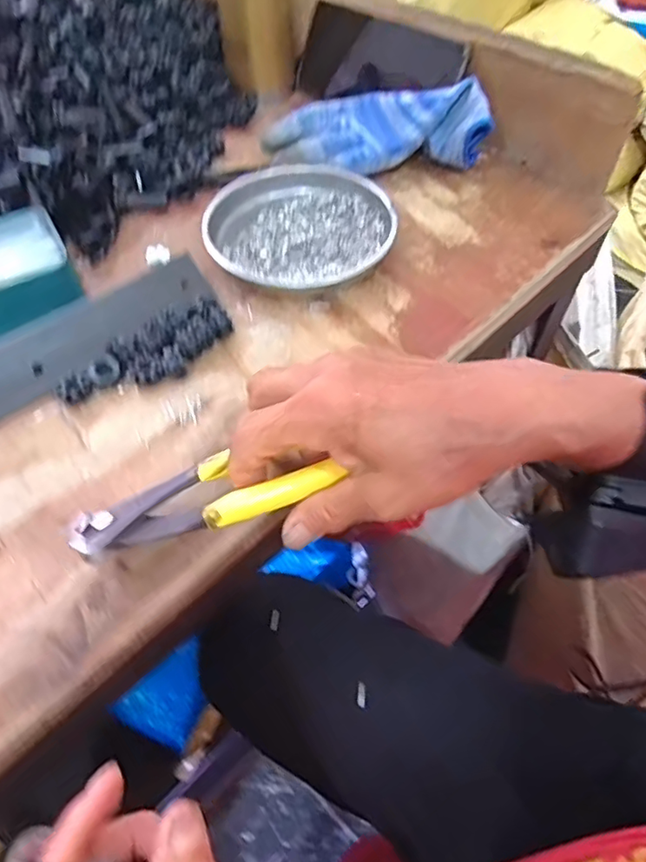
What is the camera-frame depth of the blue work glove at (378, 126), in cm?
43.4
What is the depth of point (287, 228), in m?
0.383
